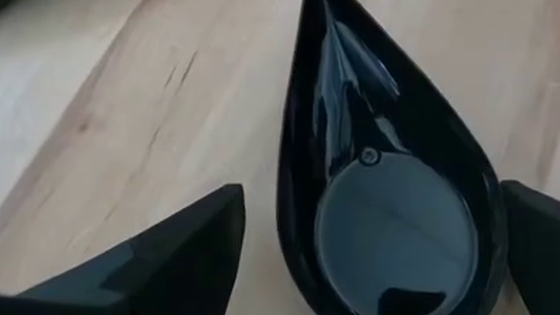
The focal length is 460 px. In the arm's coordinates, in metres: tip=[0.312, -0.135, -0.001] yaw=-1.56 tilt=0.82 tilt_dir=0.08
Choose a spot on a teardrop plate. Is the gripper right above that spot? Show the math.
Teardrop plate: pixel (380, 187)
Spot straight below the gripper: (374, 209)
Error right in the image ≈ 0.001 m
Error up in the image ≈ 0.005 m
Image right, in the arm's axes = (cos(yaw), sin(yaw)) = (cos(-1.56), sin(-1.56)) = (0.011, -1.000)
Image up, in the arm's axes = (-sin(yaw), cos(yaw)) = (1.000, 0.011)
Move = error right × image right + error up × image up = 0.001 × (0.011, -1.000) + 0.005 × (1.000, 0.011) = (0.005, -0.001) m
New position = tip + move = (0.312, -0.135) + (0.005, -0.001) = (0.317, -0.136) m
Distance to move = √(0.005² + (-0.001)²) = 0.005 m
Lined up (within 0.02 m)? 0.005 < 0.02, so yes
